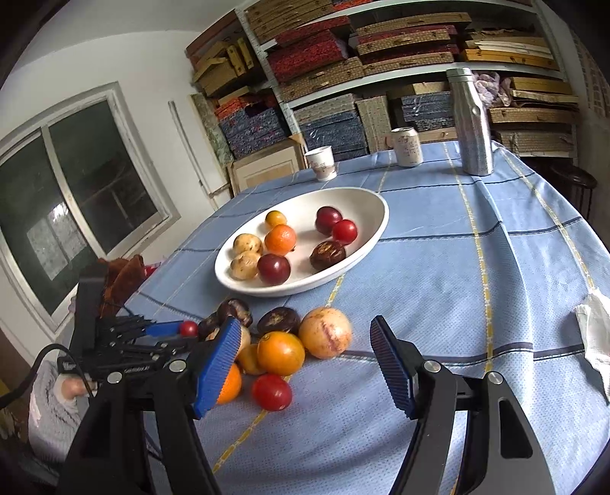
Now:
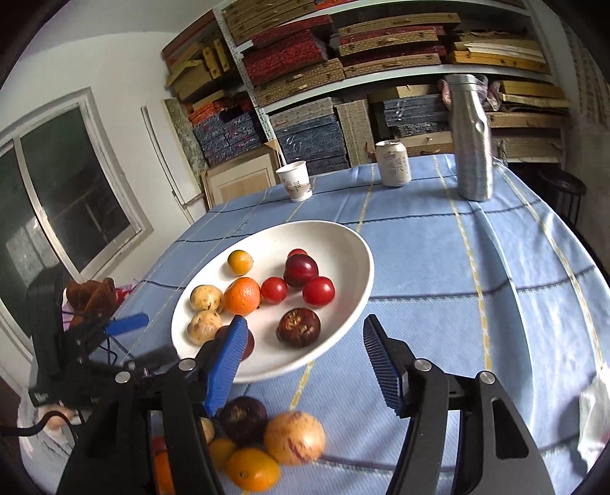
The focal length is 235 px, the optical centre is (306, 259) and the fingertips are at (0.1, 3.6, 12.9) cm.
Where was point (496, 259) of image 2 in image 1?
[490, 212]
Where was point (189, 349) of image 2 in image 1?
[232, 284]
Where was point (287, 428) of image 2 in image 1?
[320, 314]
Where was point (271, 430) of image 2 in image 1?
[306, 319]
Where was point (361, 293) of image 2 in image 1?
[378, 227]
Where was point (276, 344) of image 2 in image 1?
[309, 269]
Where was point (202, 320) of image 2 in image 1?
[245, 256]
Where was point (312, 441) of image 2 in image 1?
[342, 328]
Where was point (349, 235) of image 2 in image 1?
[369, 194]
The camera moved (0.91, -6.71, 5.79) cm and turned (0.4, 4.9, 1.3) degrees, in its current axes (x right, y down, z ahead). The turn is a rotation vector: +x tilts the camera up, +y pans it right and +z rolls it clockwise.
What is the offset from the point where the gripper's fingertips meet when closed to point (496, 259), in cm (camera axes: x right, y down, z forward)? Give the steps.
In image 1: (490, 212)
Lens distortion: too large to triangulate
Estimated depth ≈ 19.9 cm
Right of the camera ≈ 21.2 cm
Down from the camera ≈ 0.0 cm
From the fingertips = (right, down, depth) − fingertips = (21.2, 0.0, 19.9) − (0.1, 3.6, 12.9) = (21.1, -3.6, 7.0) cm
Between the fingers? no
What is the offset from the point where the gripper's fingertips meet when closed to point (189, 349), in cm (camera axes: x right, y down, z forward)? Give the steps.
In image 1: (232, 284)
Lens distortion: too large to triangulate
Estimated depth ≈ 22.3 cm
Right of the camera ≈ -13.0 cm
Down from the camera ≈ 10.0 cm
From the fingertips = (right, down, depth) − fingertips = (-13.0, 10.0, 22.3) − (0.1, 3.6, 12.9) = (-13.1, 6.4, 9.4) cm
Between the fingers? no
